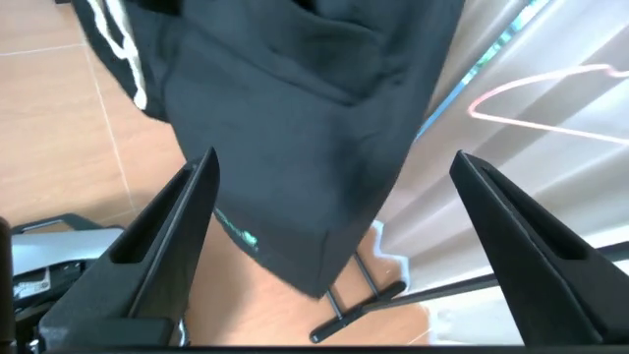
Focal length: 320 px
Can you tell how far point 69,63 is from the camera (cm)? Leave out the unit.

128.5

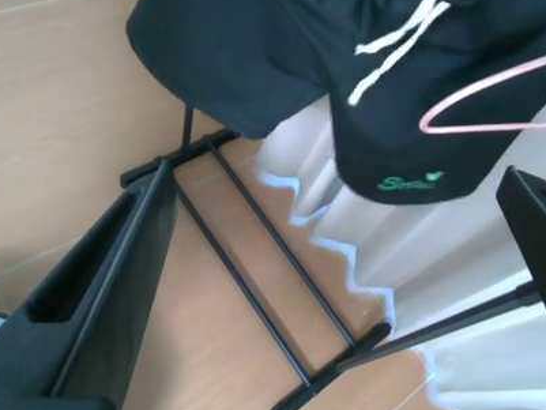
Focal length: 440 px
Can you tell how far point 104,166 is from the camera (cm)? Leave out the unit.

127.4

